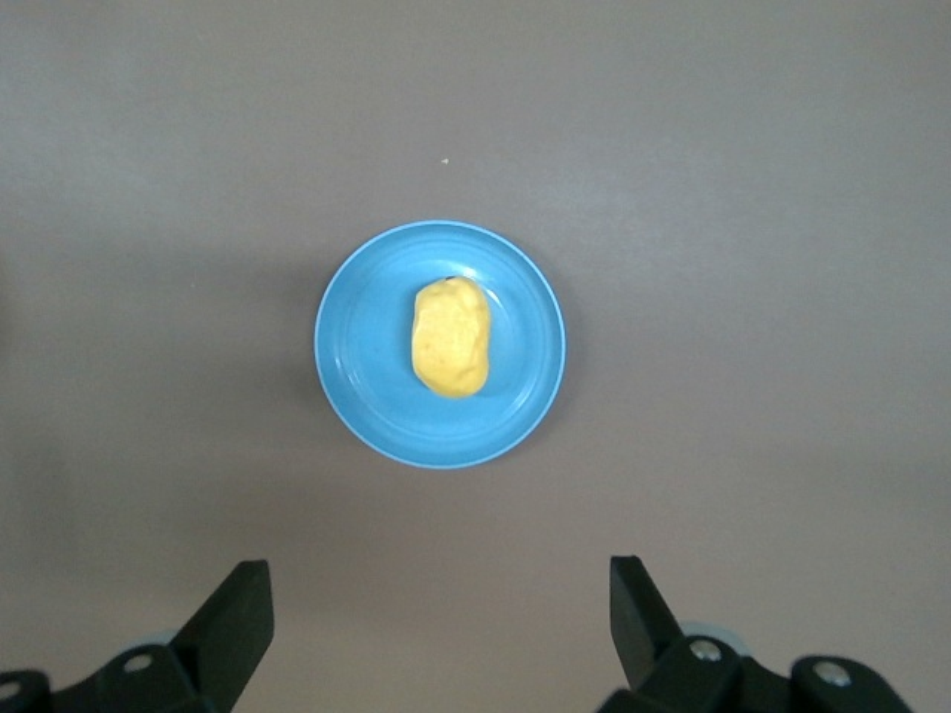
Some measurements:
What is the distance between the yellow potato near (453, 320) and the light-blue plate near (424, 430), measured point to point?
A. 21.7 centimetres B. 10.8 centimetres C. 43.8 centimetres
B
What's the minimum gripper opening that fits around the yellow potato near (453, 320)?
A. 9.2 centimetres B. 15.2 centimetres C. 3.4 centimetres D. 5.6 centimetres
D
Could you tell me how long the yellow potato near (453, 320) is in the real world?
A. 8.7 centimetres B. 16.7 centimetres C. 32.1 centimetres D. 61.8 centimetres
A
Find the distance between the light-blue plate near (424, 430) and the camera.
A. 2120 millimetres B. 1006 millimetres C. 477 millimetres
C
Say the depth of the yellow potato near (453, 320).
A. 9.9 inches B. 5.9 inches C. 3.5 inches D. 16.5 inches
D
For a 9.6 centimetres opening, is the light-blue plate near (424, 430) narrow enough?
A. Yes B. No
B
